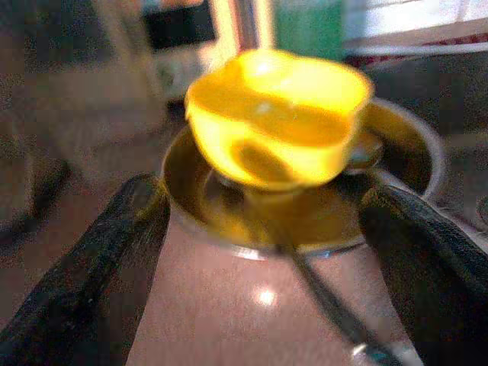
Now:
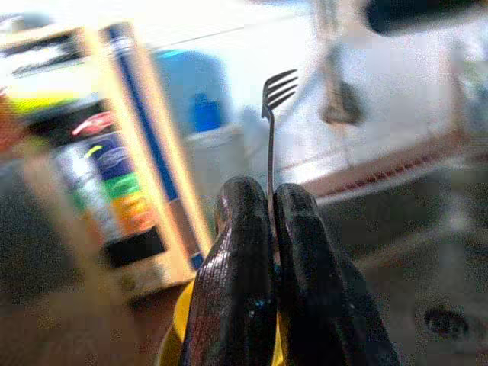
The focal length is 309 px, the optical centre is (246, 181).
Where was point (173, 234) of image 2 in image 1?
[229, 17]
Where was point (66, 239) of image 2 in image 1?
out of view
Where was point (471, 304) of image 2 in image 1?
out of view
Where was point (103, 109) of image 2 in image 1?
out of view
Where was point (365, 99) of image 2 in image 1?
out of view
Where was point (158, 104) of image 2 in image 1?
out of view
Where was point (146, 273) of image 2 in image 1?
[187, 65]
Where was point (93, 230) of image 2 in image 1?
out of view
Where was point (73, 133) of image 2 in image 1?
out of view
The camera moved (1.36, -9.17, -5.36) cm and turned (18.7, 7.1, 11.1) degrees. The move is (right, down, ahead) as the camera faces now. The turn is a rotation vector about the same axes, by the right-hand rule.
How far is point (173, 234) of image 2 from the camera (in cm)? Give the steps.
In image 1: (229, 17)
Lens distortion: small
Without the rotation = (229, 17) rotated by (-18.7, -7.1, -11.1) degrees = (174, 137)
Disparity in y = 137 − 234 = -97 px
Pixels from centre = 137 − 181 = -44 px
Depth = (focal length × move down − pixels from centre × move ahead) / disparity = (309 × (-9.17) − (-44) × (-5.36)) / (-97) = (-2833.53 − 235.84) / (-97) = -3069.37 / (-97) = 31.6 cm
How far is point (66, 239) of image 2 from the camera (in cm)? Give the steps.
In image 1: out of view, so can't triangulate
Estimated depth ≈ 24.1 cm
